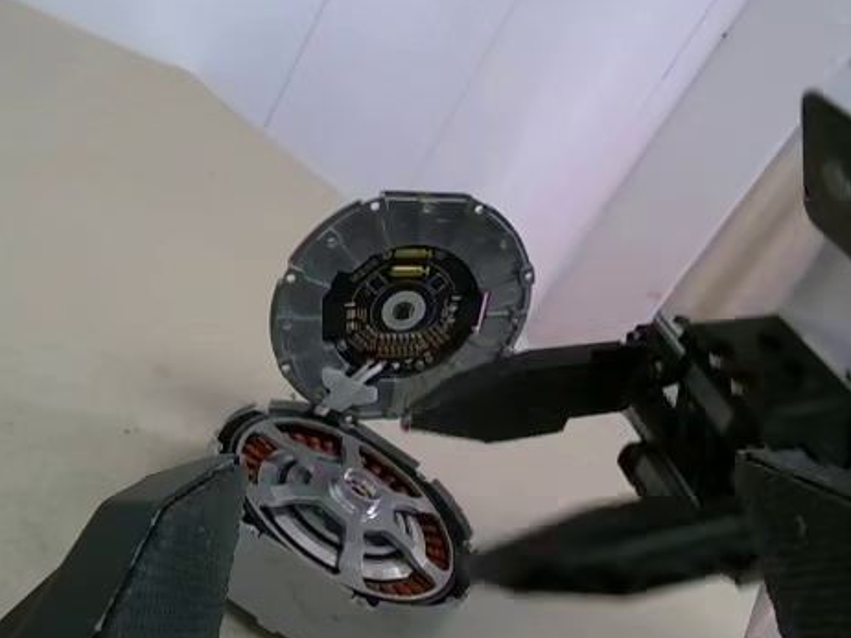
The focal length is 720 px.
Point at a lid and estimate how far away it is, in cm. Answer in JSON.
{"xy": [404, 292], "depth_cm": 21.5}
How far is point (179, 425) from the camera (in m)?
0.269
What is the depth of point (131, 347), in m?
0.292
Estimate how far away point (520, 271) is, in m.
0.214
